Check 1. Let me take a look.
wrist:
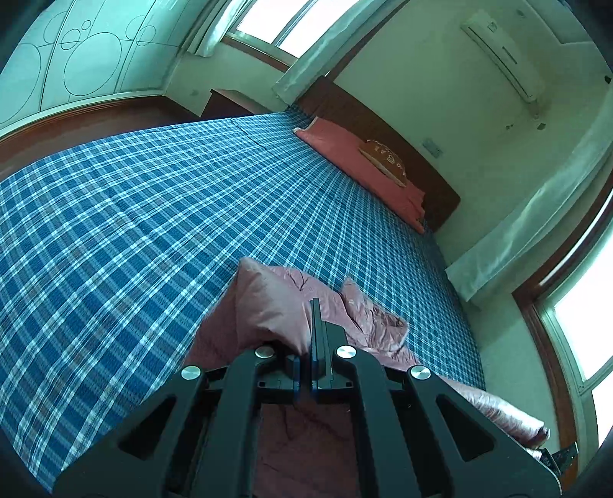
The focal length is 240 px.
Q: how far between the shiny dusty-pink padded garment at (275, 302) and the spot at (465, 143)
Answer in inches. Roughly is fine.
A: 85 inches
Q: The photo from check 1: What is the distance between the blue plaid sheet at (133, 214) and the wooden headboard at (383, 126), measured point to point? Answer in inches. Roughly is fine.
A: 69 inches
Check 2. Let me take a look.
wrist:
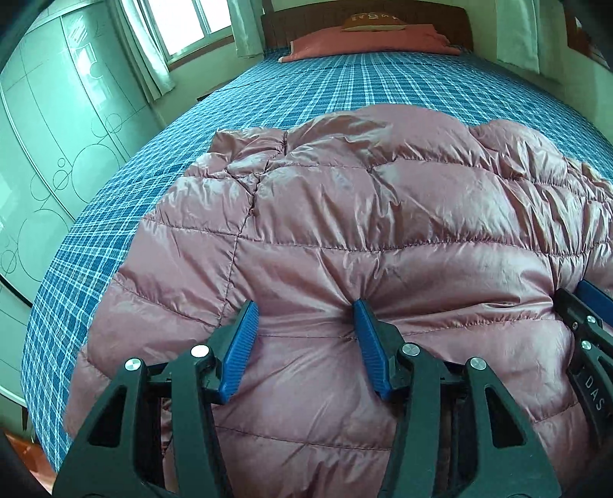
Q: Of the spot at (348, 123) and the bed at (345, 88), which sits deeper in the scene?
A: The bed at (345, 88)
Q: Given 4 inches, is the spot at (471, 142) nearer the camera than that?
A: No
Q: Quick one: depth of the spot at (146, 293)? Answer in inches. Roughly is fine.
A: 5 inches
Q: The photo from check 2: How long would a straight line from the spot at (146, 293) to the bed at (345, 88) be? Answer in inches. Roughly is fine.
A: 19 inches
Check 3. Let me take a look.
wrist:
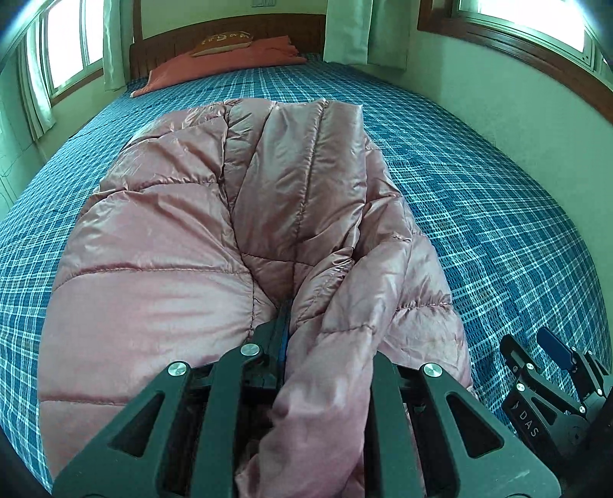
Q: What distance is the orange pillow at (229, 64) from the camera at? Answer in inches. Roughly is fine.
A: 36 inches
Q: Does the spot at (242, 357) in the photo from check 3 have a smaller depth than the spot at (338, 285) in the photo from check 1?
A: Yes
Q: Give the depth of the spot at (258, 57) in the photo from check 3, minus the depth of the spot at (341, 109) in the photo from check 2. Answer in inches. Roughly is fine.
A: 25 inches
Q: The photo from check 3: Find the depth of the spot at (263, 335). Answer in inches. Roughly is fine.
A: 3 inches
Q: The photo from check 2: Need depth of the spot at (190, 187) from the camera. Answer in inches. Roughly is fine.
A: 6 inches
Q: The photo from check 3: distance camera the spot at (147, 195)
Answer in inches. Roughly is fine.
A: 5 inches
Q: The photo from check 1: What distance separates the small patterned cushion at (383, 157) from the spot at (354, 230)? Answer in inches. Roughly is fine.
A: 32 inches
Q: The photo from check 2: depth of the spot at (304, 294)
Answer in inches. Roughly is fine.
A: 5 inches
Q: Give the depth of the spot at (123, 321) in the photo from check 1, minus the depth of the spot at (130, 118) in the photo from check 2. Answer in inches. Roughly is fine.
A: -51 inches
